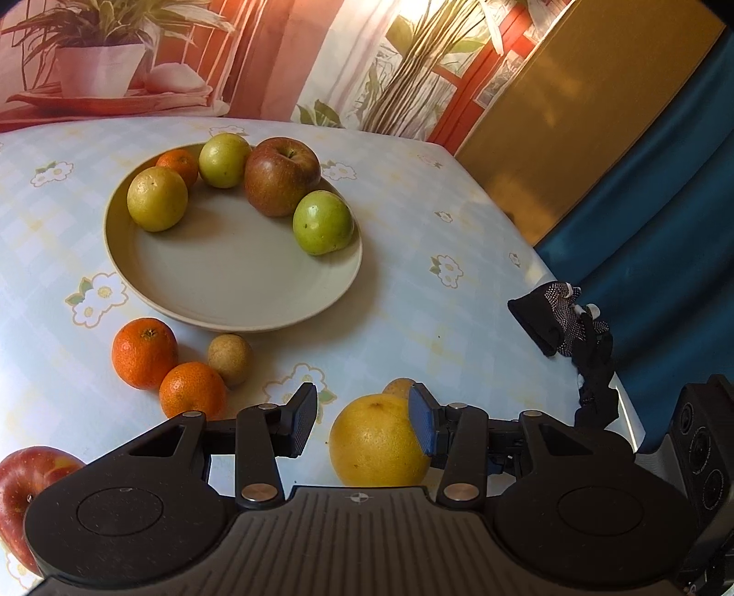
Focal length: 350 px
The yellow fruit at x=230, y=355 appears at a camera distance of 174 mm.
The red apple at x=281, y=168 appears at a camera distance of 234 mm.
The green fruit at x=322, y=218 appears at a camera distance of 240 mm.
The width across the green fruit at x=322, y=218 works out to 44 mm.
